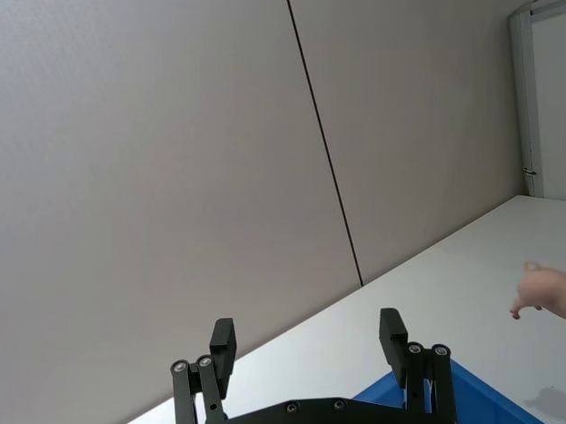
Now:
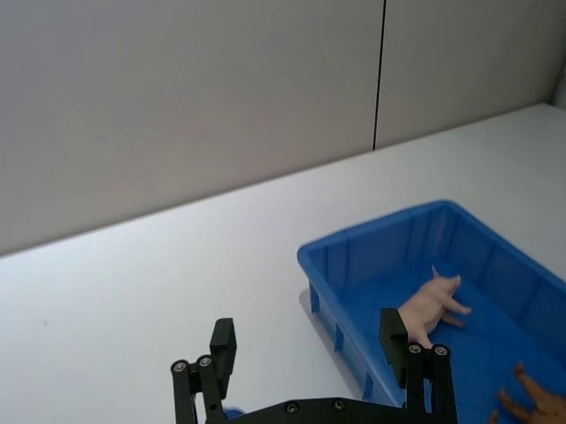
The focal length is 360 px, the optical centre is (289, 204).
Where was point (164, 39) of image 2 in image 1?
[130, 243]
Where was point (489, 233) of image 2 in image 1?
[481, 390]
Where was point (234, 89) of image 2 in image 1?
[205, 267]
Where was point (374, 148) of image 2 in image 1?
[362, 283]
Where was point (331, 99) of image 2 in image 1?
[303, 250]
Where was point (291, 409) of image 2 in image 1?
on the gripper
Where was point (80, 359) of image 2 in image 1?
out of view
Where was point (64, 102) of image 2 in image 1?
[39, 323]
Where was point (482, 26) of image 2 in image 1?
[428, 150]
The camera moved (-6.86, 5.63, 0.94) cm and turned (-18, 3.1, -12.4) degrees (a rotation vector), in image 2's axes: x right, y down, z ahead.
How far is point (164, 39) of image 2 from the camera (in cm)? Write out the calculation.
In image 1: (130, 243)
Lens distortion: small
Corrected for the turn = (130, 243) rotated by (18, -3.1, 12.4) degrees = (108, 89)
Disparity in x = 108 - 164 = -56 px
Pixels from centre = 108 - 289 = -181 px
Depth = (focal length · move right - pixels from centre · move ahead) / disparity = (360 · (-6.86) - (-181) · 0.94) / (-56) = (-2469.6 - (-170.14)) / (-56) = -2299.46 / (-56) = 41.1 cm
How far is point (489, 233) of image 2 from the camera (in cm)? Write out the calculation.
In image 1: (481, 390)
Lens distortion: small
Corrected for the turn = (481, 390) rotated by (18, -3.1, 12.4) degrees = (410, 290)
Disparity in x = 410 - 489 = -79 px
Pixels from centre = 410 - 289 = 121 px
Depth = (focal length · move right - pixels from centre · move ahead) / disparity = (360 · (-6.86) - 121 · 0.94) / (-79) = (-2469.6 - 113.74) / (-79) = -2583.34 / (-79) = 32.7 cm
